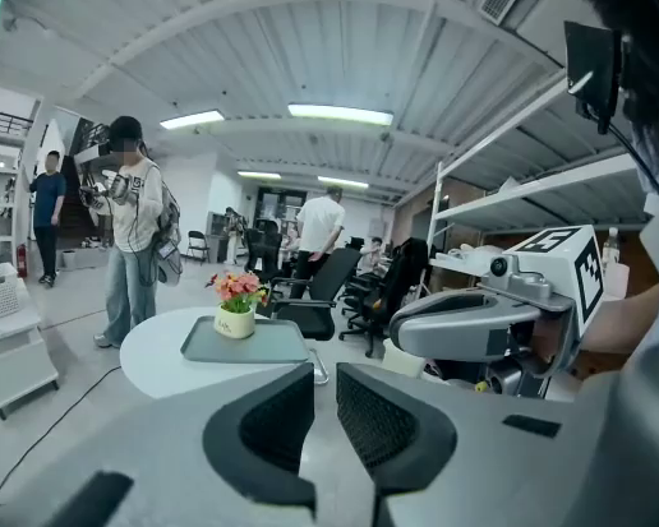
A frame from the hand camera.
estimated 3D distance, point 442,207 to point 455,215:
47.2 centimeters
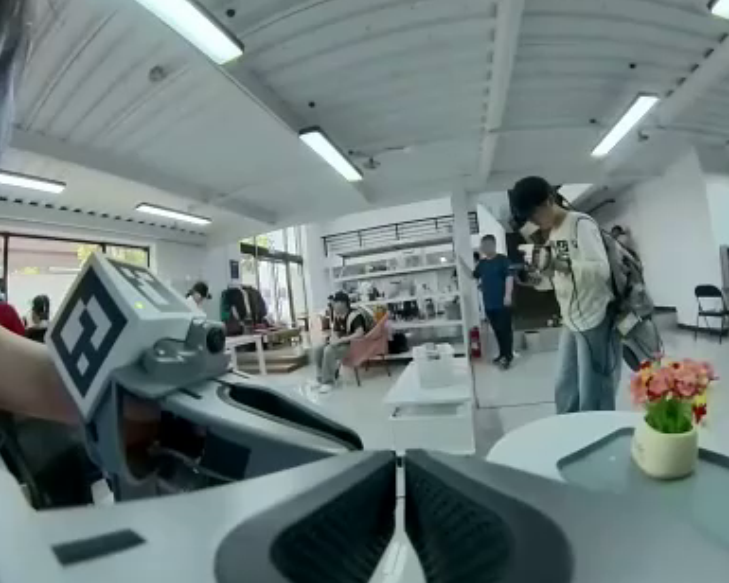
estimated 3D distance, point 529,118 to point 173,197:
458.3 centimeters
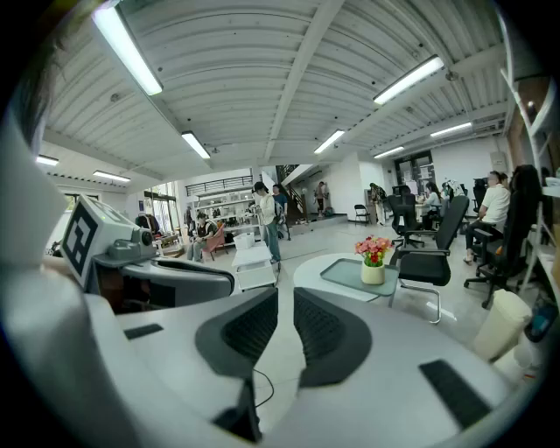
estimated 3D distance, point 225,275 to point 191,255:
360.7 centimeters
